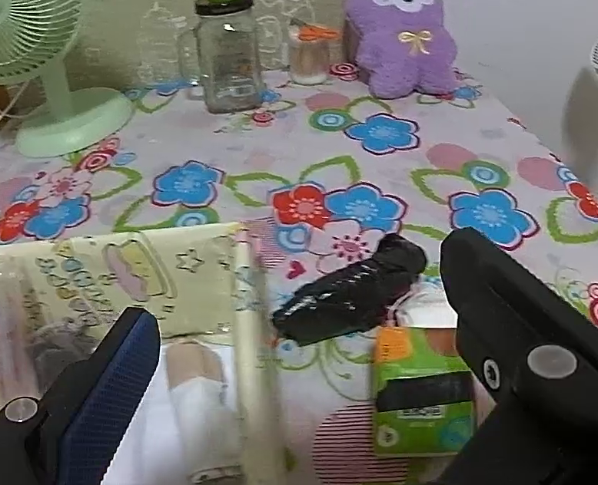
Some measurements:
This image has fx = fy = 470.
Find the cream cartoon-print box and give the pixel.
x=161, y=264
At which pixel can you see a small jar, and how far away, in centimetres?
x=307, y=54, 60 cm
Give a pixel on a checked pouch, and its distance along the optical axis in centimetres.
not in frame
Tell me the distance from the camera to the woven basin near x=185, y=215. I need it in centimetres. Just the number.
not in view
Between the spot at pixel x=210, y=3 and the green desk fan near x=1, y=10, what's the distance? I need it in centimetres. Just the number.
24
